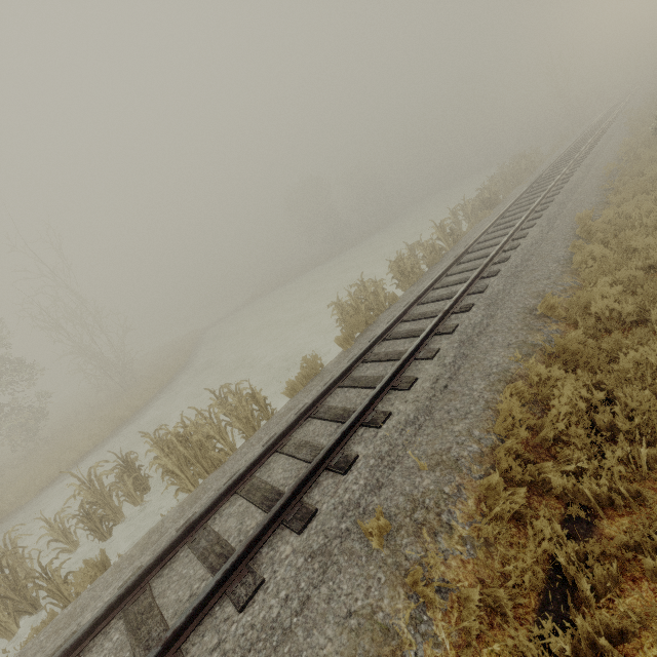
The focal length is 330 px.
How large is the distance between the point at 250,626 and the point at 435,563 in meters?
2.09

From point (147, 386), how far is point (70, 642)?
21232mm

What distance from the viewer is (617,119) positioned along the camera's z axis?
83.5 ft

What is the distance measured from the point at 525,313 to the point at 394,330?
3.18 metres

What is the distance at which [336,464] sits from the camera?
16.7ft

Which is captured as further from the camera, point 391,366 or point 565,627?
point 391,366

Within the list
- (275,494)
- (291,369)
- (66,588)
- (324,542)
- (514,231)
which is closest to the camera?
(324,542)

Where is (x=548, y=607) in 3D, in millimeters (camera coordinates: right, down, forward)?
(2054, 2600, 3064)

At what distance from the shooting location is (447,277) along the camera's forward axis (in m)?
10.9

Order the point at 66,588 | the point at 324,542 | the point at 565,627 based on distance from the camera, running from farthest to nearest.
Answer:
1. the point at 66,588
2. the point at 324,542
3. the point at 565,627

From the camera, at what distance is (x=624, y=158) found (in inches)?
587

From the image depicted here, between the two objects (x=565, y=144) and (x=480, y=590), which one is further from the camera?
(x=565, y=144)

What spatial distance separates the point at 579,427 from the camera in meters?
3.89

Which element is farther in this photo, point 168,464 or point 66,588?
point 168,464

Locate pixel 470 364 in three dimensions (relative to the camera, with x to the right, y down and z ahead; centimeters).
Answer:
(264, 68, 611)

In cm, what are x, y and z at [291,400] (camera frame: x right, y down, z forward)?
(-100, 193, 874)

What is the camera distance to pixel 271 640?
11.1 ft

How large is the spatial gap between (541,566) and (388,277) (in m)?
17.5

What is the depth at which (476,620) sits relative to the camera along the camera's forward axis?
2.92 metres

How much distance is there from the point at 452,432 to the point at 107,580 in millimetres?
6317
